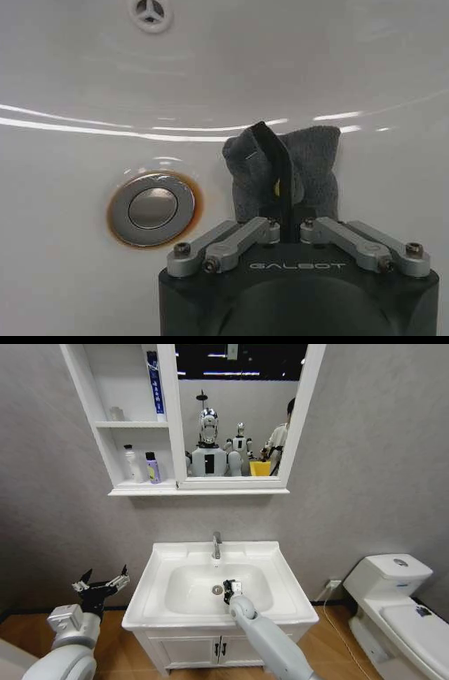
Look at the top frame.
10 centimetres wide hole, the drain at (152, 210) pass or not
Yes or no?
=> yes
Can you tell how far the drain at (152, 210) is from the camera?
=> 250 millimetres
